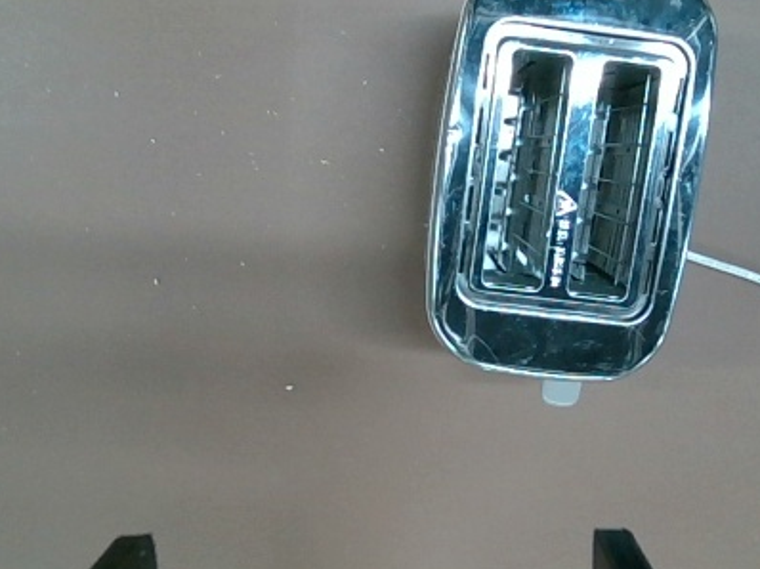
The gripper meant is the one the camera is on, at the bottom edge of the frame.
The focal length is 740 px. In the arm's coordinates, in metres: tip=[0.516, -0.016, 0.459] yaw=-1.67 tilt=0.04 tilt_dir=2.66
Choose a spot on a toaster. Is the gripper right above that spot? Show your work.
Toaster: pixel (575, 188)
Spot straight below the gripper: (414, 263)
Gap right in the picture ≈ 0.098 m
Gap up in the picture ≈ 0.068 m
Picture right, in the arm's axes = (cos(yaw), sin(yaw)) = (cos(-1.67), sin(-1.67)) = (-0.099, -0.995)
Picture up, in the arm's axes = (-sin(yaw), cos(yaw)) = (0.995, -0.099)
Move = gap right × picture right + gap up × picture up = 0.098 × (-0.099, -0.995) + 0.068 × (0.995, -0.099) = (0.058, -0.104) m
New position = tip + move = (0.516, -0.016) + (0.058, -0.104) = (0.574, -0.120) m
Distance to move = √(0.058² + (-0.104)²) = 0.119 m
Lined up (within 0.02 m)? 0.119 ≥ 0.02, so no
